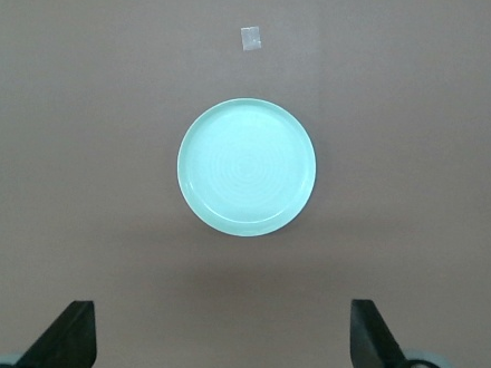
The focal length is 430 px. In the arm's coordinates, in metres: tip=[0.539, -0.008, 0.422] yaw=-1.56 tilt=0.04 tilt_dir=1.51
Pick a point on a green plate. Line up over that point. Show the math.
Green plate: pixel (248, 166)
Going straight down, the gripper lands at: (255, 166)
Offset right in the picture ~ -0.009 m
Offset up in the picture ~ 0.000 m
Picture right, in the arm's axes = (cos(yaw), sin(yaw)) = (cos(-1.56), sin(-1.56)) = (0.011, -1.000)
Picture up, in the arm's axes = (-sin(yaw), cos(yaw)) = (1.000, 0.011)
Move = offset right * picture right + offset up * picture up = -0.009 * (0.011, -1.000) + 0.000 * (1.000, 0.011) = (0.000, 0.009) m
New position = tip + move = (0.539, -0.008) + (0.000, 0.009) = (0.539, 0.001) m
Distance to move = sqrt(0.000**2 + 0.009**2) = 0.009 m
Lined up already (within 0.02 m)? 0.009 < 0.02, so yes
